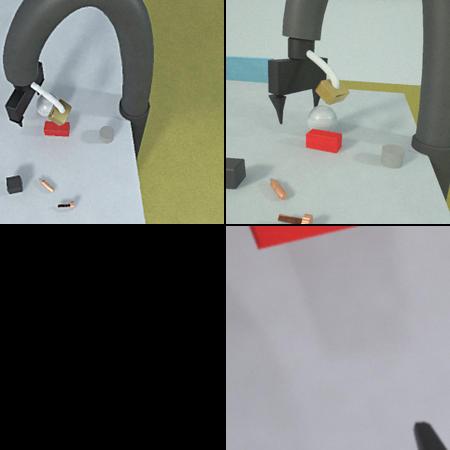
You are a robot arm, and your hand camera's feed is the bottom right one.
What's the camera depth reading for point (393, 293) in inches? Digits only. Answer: 5.5
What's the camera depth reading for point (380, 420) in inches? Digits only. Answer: 7.3
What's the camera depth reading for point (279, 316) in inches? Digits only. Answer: 5.6
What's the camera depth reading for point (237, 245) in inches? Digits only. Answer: 4.8
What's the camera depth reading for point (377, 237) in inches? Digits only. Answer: 4.9
